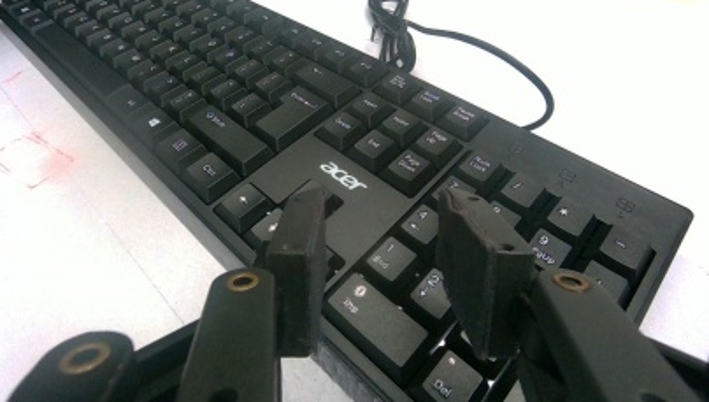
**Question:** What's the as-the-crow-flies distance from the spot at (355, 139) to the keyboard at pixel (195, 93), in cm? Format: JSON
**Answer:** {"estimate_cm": 8.8}

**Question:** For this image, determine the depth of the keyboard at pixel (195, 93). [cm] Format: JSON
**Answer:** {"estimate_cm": 19.2}

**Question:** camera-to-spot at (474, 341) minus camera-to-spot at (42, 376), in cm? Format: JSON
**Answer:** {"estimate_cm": 2.9}

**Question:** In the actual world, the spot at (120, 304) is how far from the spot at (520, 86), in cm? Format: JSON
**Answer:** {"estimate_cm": 23.4}

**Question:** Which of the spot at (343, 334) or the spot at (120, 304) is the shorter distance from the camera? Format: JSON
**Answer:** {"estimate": "spot at (343, 334)"}

